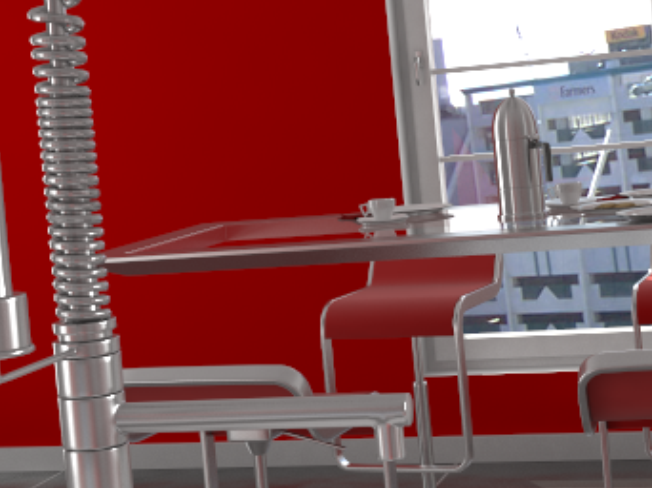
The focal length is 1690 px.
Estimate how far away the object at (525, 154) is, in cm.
376.6
